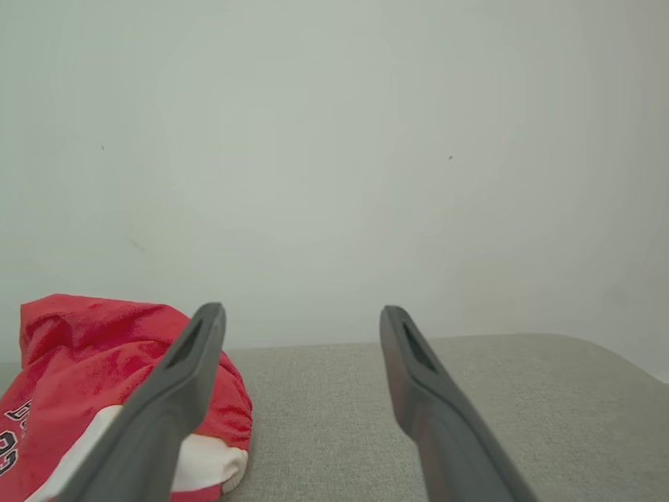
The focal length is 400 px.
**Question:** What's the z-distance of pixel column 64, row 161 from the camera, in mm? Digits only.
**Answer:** 636

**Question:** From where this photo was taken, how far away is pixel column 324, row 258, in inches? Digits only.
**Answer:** 27.8

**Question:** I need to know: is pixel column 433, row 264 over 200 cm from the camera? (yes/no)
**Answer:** no

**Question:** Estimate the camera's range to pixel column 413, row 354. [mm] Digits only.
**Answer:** 93

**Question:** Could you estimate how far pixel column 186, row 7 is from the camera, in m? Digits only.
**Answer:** 0.621

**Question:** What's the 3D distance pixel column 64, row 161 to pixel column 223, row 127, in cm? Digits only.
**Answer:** 27.1

